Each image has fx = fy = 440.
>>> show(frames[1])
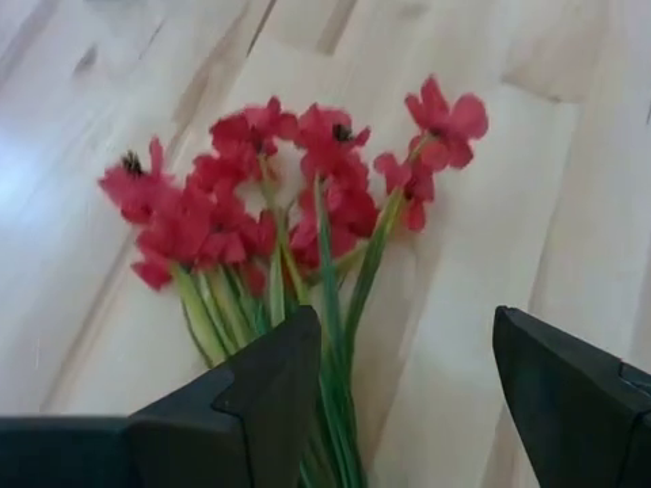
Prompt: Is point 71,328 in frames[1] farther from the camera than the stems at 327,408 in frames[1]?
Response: Yes

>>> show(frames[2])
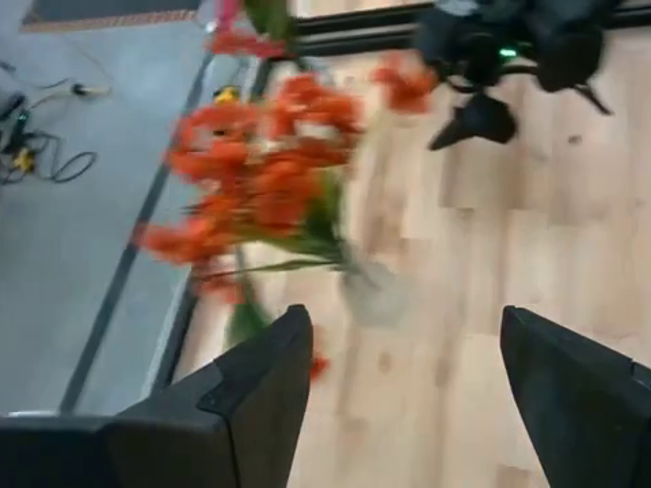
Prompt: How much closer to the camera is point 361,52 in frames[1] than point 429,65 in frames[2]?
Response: 20.2 centimeters

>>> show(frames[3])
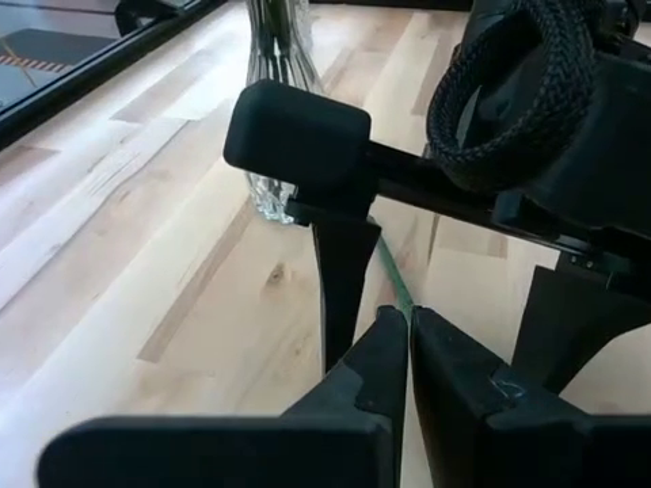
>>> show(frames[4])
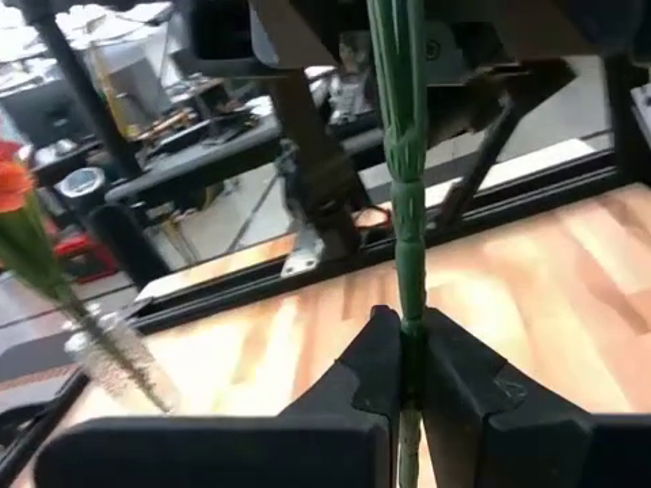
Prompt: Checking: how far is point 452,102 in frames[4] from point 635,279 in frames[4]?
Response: 24.5 centimeters

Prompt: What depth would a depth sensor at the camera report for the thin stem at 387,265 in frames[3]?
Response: 25.6 centimeters

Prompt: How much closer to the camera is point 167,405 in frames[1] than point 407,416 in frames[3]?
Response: 12.8 centimeters

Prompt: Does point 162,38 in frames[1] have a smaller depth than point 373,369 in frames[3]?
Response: No

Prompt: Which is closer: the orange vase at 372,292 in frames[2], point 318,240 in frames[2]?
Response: Point 318,240 in frames[2]

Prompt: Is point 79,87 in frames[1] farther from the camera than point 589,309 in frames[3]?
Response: Yes

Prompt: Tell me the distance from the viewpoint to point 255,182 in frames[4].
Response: 443.3 centimeters

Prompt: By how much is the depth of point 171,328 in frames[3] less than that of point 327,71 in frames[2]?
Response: 47.7 centimeters

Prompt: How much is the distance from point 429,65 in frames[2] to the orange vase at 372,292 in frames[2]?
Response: 26.6 centimeters

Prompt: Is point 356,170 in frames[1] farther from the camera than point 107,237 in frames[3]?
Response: No

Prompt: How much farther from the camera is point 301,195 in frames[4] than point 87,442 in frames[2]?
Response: 47.7 centimeters

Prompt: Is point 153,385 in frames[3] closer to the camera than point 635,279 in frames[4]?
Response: Yes

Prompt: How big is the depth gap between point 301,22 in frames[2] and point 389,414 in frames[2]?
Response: 30.1 centimeters

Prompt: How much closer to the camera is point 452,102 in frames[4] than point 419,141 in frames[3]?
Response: 9.4 centimeters

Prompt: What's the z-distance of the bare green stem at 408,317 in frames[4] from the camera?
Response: 9.1 centimeters

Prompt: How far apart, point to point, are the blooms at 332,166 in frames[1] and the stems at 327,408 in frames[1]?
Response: 9.9 centimeters

